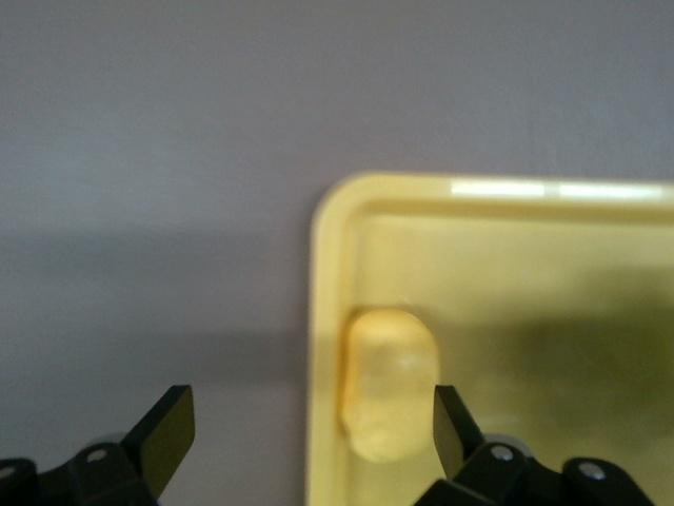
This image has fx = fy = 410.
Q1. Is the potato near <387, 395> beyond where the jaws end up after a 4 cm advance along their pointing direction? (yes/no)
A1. yes

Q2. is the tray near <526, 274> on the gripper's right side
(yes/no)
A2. yes

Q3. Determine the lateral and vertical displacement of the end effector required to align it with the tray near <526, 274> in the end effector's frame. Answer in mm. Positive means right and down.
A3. 136, -41

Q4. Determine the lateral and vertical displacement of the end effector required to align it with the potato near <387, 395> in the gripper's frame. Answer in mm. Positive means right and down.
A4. 40, 34

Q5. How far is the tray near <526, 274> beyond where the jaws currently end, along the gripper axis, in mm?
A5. 116

